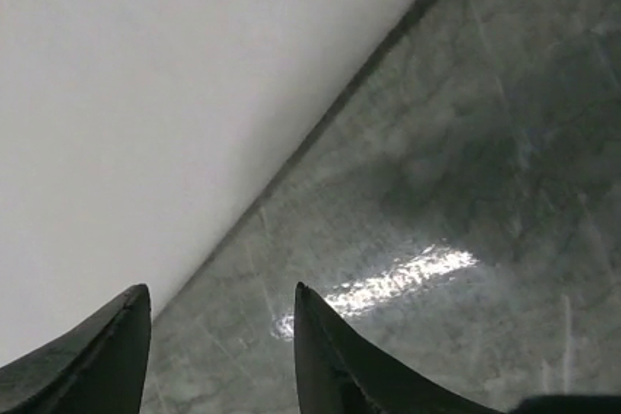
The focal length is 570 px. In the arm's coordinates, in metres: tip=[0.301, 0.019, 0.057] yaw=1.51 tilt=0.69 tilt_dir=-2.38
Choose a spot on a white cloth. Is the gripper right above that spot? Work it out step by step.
White cloth: at (101, 61)
Going straight down, the gripper lands at: (297, 236)
Error right in the picture ≈ -0.075 m
Error up in the picture ≈ 0.051 m
Picture right, in the arm's axes = (cos(yaw), sin(yaw)) = (cos(1.51), sin(1.51)) = (0.061, 0.998)
Picture up, in the arm's axes = (-sin(yaw), cos(yaw)) = (-0.998, 0.061)
Move = error right · picture right + error up · picture up = -0.075 · (0.061, 0.998) + 0.051 · (-0.998, 0.061) = (-0.055, -0.072) m
New position = tip + move = (0.301, 0.019) + (-0.055, -0.072) = (0.246, -0.053) m
Length of the move = √((-0.055)² + (-0.072)²) = 0.091 m
Lined up (within 0.02 m)? 0.091 ≥ 0.02, so no
